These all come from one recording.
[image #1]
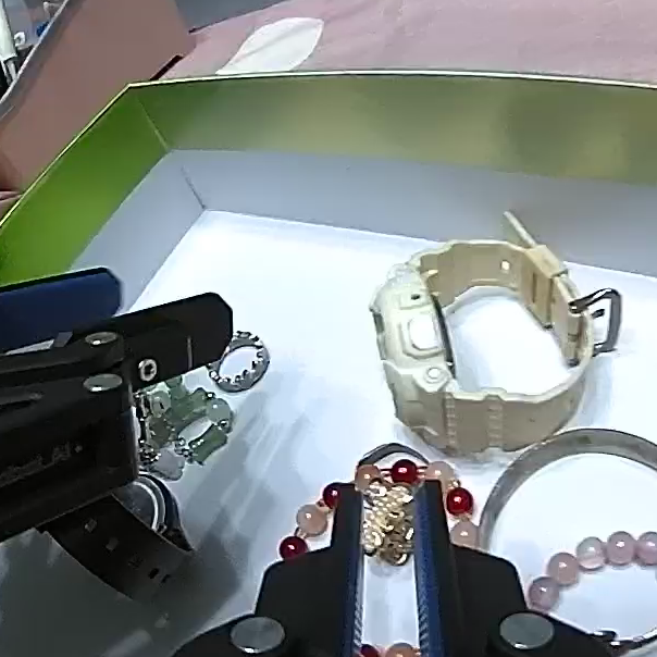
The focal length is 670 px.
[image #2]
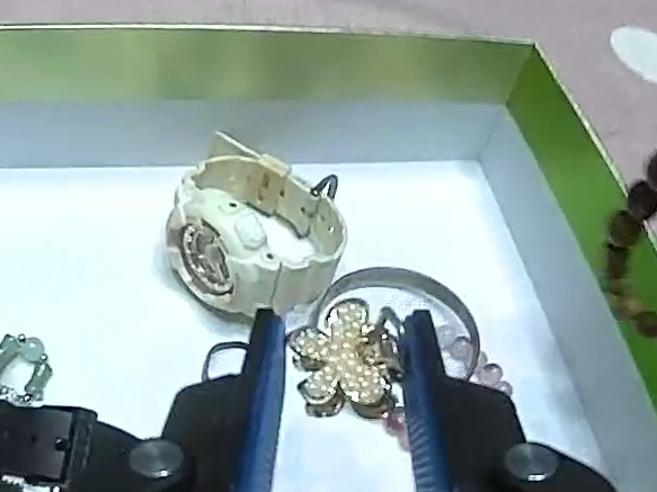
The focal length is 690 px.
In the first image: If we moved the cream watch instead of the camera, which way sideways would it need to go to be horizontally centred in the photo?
left
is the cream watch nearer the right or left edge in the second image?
left
